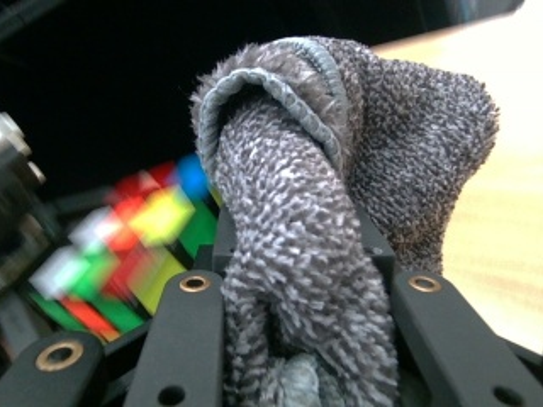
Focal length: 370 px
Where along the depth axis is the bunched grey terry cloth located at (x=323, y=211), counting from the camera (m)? The estimated depth of the bunched grey terry cloth located at (x=323, y=211) from the camera is 0.068 metres.
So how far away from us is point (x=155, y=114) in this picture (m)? From the viewpoint of this photo, point (x=155, y=114) is 1.076 metres away.
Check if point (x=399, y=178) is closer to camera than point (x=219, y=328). no
